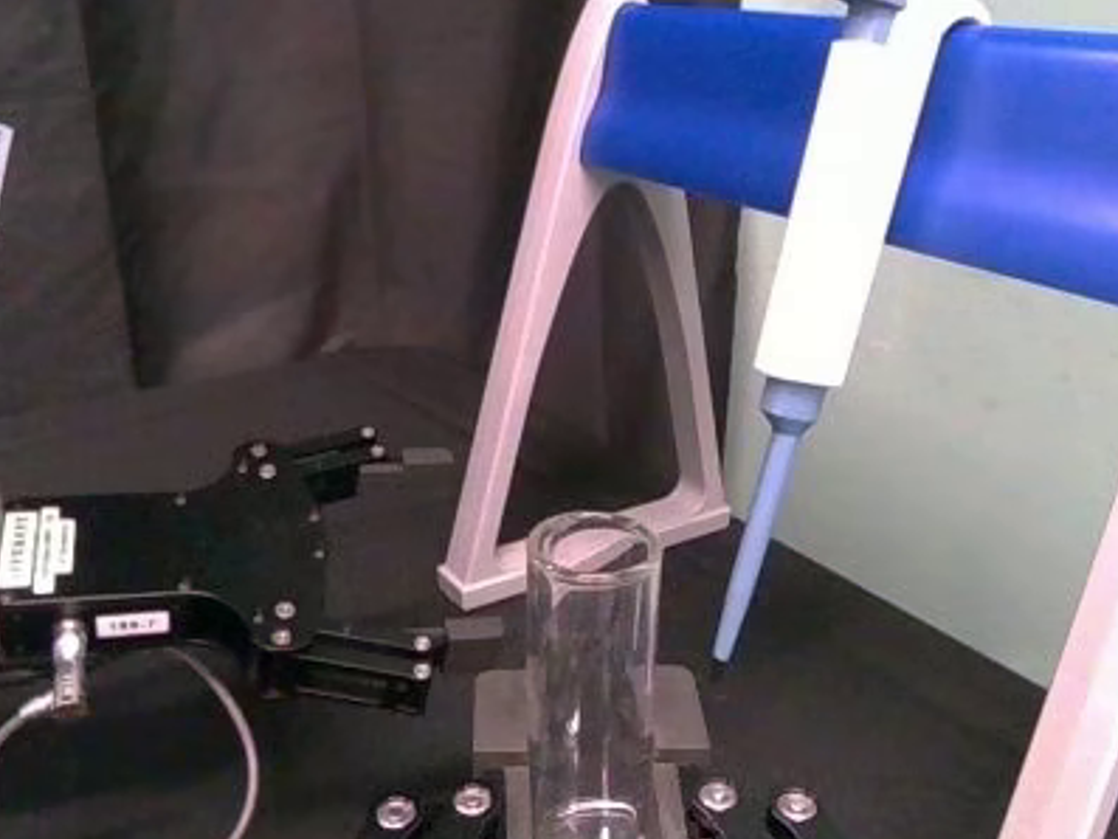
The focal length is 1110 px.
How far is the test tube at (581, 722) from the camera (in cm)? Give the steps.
Physical size ≈ 1.5 cm
Opposite edges: (531, 723), (652, 721)
Size in pixels = √((652 − 531)² + (723 − 721)²) = 121 px
Depth = focal length × physical size / size in pixels = 1110 × 1.5 / 121 = 13.8 cm
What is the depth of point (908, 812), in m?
0.41
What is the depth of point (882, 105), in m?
0.32
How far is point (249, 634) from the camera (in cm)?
33.1
